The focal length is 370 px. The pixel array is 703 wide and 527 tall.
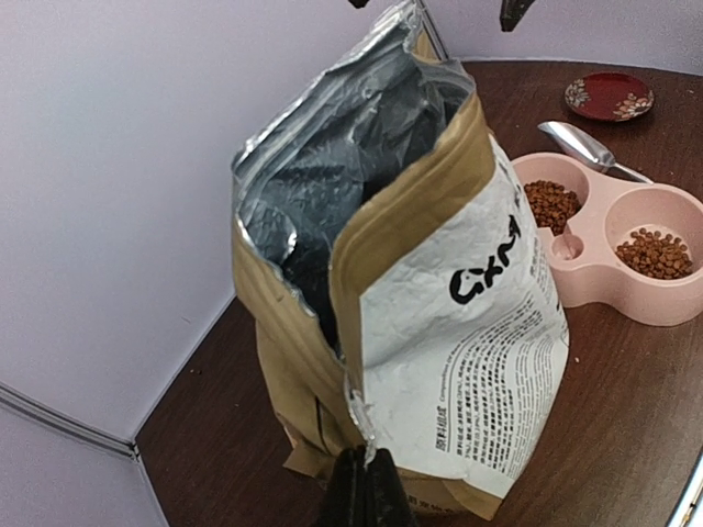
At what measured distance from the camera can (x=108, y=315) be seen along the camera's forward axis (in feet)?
1.76

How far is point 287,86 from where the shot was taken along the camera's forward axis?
25.03 inches

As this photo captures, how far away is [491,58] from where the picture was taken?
2.479 feet

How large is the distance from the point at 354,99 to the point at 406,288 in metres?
0.08

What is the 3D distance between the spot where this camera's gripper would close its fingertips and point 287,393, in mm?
32

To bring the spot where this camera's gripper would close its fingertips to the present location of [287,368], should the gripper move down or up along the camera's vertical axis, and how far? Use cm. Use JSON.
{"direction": "up", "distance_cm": 2.5}

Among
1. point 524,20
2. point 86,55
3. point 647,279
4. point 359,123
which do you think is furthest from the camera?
point 524,20

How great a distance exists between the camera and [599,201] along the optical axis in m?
0.34

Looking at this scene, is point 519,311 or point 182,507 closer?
point 519,311

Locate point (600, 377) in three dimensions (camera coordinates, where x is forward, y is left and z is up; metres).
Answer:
(0.296, -0.230, -0.098)

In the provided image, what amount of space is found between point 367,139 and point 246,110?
1.825 feet

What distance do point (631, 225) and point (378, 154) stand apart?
1.190 ft

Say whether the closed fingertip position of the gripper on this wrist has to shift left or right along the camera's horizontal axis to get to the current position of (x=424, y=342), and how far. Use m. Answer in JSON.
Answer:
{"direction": "right", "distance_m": 0.022}

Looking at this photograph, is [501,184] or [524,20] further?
[524,20]

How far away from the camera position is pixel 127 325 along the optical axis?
0.56 metres

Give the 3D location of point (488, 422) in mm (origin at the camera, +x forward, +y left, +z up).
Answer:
(149, -56, -65)

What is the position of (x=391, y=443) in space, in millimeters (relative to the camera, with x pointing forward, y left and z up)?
(122, -11, -60)

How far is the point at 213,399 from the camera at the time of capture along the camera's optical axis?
0.54m

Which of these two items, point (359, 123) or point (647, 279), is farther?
point (647, 279)

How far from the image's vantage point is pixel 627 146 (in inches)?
16.39

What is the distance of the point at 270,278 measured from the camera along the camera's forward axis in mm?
104

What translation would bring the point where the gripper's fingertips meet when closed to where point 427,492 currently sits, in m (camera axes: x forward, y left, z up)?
(0.039, -0.026, -0.036)

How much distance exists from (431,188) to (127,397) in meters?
0.72

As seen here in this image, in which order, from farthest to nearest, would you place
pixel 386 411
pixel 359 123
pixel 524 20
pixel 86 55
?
pixel 524 20
pixel 86 55
pixel 359 123
pixel 386 411

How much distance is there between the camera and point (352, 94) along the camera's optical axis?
143mm

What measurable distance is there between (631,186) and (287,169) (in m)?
0.39

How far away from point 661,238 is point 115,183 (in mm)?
762
